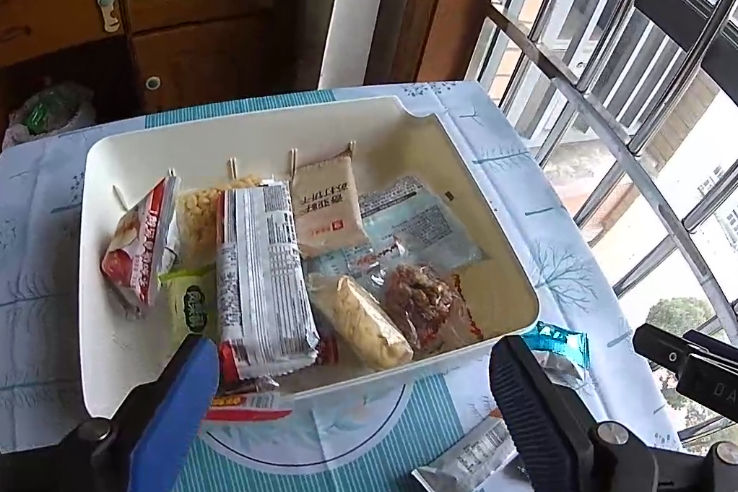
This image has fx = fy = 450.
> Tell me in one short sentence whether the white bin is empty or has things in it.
The white bin has several packaged items in it.
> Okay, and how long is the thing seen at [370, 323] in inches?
3.1 in
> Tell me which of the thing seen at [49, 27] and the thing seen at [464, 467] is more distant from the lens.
the thing seen at [49, 27]
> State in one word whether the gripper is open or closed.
Open
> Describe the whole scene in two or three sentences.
A white plastic bin holding assorted packaged snacks sits on a table covered with a light blue patterned cloth, and a few more packets lie outside the bin. Two dark gripper fingers reach in from the bottom of the view. Wooden furniture stands behind the table, and a window with metal bars is on the right.
